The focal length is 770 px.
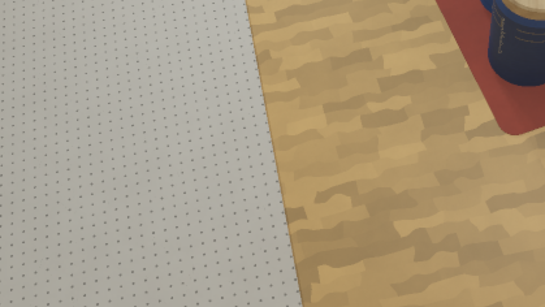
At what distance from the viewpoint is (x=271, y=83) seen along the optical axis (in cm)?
78.6

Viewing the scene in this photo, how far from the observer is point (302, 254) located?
69.7 cm

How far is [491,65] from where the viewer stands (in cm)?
74.0

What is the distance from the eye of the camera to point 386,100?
2.468 feet

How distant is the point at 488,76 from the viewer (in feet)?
2.437
